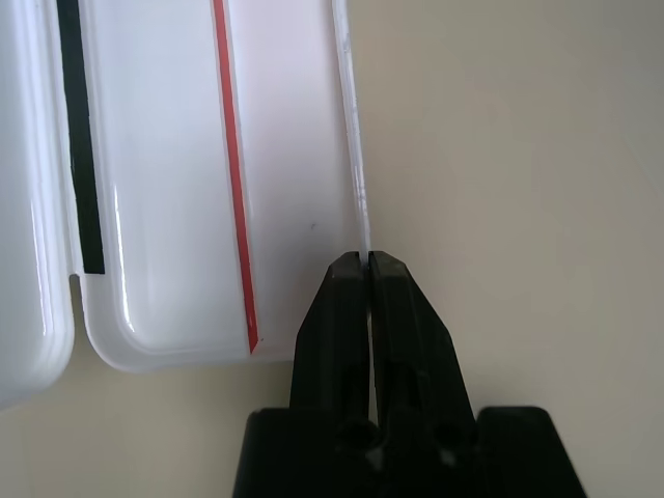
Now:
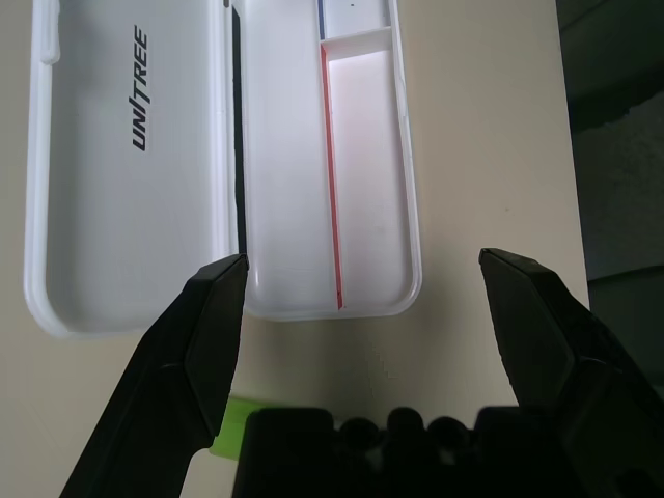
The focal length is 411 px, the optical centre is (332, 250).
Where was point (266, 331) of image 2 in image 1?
hidden
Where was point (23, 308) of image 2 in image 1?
out of view
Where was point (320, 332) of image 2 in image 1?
hidden
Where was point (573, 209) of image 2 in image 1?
out of view
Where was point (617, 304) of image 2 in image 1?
out of view
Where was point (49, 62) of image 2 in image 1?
out of view
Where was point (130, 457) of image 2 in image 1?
on the gripper
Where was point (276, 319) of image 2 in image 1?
hidden
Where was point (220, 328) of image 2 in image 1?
on the gripper
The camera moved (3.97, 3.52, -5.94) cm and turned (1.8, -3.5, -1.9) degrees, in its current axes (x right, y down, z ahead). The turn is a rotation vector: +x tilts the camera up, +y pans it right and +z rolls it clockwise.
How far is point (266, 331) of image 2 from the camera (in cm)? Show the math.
In image 1: hidden, so can't triangulate
Depth ≈ 19.6 cm
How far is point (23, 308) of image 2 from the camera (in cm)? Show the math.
In image 1: out of view, so can't triangulate
Depth ≈ 22.6 cm
